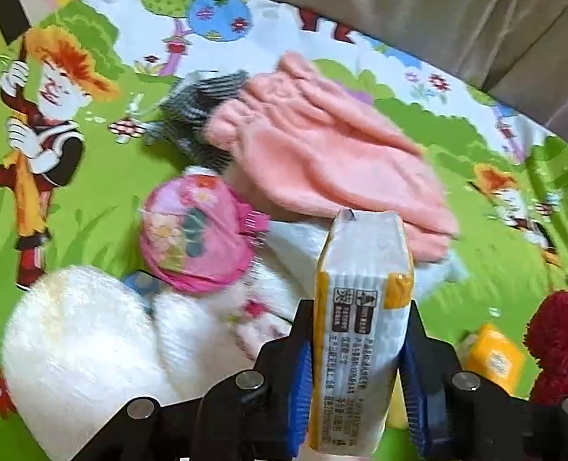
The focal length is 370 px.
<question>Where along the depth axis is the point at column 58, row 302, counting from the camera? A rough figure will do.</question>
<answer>Approximately 17cm.</answer>
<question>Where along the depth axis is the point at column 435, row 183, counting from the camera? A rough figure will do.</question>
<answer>Approximately 26cm.</answer>
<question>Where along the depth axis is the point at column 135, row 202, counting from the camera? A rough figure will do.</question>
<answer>Approximately 27cm.</answer>
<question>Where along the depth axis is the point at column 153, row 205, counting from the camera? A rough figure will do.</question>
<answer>Approximately 20cm.</answer>
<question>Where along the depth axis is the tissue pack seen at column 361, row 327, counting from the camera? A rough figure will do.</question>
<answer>Approximately 9cm.</answer>
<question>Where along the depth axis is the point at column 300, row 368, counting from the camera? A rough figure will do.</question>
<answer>Approximately 9cm.</answer>
